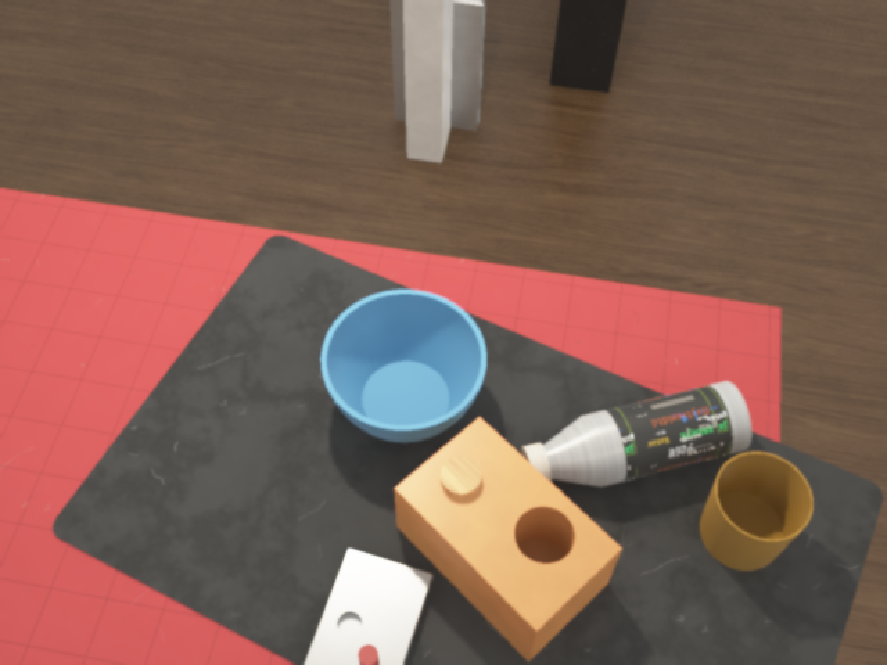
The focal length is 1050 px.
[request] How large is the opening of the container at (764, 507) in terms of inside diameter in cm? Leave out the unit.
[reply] 6
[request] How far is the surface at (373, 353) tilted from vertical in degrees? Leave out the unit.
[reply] 28
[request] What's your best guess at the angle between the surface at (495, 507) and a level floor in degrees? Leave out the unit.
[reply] 0
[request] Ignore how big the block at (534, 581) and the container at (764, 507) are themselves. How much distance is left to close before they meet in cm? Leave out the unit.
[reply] 7
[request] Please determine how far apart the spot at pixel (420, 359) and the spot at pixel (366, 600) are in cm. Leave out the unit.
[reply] 20
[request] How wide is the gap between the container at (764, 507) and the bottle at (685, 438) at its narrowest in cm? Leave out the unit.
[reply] 2
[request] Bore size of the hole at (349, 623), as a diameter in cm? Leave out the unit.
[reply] 2
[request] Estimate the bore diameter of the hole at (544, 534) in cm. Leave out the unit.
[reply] 4
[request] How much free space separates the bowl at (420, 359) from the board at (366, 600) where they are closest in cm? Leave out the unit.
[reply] 8
